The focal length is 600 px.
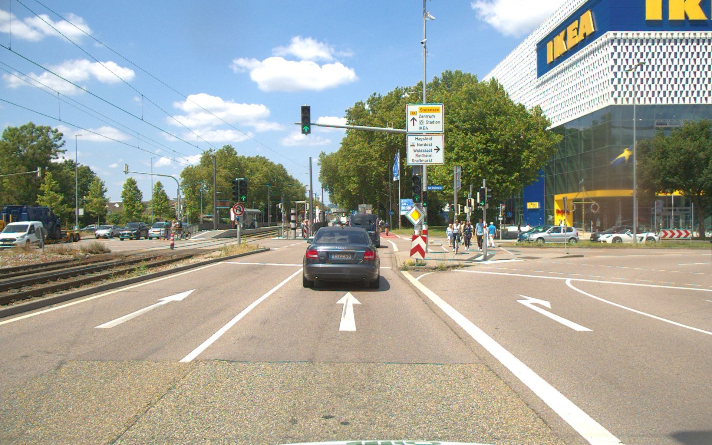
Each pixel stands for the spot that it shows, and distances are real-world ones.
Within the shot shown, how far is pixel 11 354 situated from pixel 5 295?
8.96m

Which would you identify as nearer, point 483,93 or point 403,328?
point 403,328

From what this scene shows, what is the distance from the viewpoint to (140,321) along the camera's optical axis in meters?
8.92

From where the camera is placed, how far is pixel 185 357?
6540mm

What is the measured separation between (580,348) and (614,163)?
6576 centimetres

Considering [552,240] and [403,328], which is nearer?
[403,328]

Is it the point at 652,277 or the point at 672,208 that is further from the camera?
the point at 672,208

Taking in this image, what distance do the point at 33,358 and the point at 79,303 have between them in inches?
178

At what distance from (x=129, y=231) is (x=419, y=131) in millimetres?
41863

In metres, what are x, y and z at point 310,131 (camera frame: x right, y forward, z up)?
(-2.13, 25.16, 3.48)

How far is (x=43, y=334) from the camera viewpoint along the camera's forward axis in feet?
26.0

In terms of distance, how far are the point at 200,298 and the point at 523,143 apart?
57655 millimetres

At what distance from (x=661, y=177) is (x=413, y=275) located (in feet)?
154

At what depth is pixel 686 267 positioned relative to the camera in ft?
84.9

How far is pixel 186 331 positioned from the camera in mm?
8256

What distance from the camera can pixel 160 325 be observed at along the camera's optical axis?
886cm

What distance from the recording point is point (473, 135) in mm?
65472

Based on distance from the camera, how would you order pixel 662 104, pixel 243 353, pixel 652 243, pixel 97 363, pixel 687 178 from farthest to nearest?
pixel 662 104 → pixel 687 178 → pixel 652 243 → pixel 243 353 → pixel 97 363

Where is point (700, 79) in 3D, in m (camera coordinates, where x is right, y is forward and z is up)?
(42.22, 74.64, 16.55)

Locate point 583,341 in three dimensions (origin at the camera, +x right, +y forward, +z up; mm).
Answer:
(2906, 7841, -1535)

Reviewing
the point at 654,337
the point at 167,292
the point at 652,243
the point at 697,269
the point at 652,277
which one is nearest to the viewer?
the point at 654,337

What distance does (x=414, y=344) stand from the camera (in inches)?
299

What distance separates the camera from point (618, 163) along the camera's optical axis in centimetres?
6705
